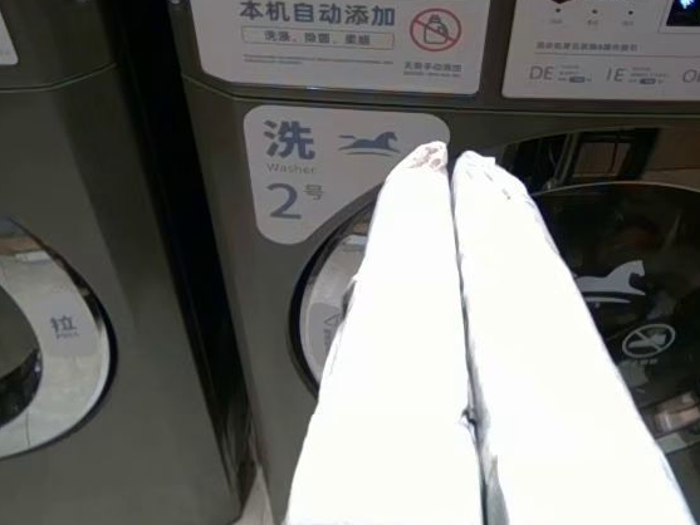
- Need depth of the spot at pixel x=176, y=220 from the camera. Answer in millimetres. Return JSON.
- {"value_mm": 792}
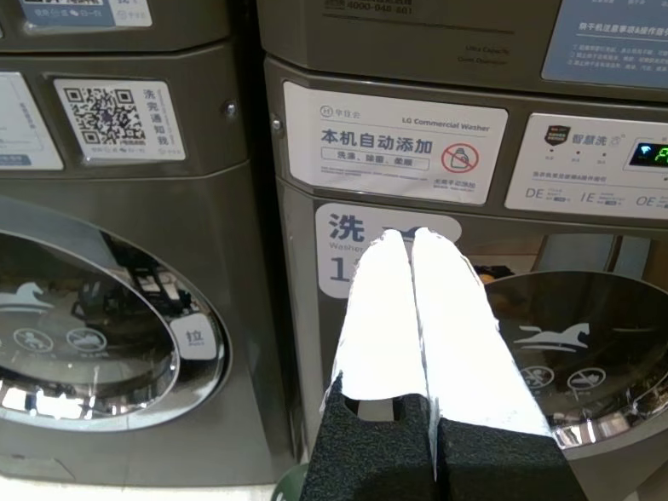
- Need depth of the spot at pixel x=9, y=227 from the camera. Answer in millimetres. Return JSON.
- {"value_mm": 650}
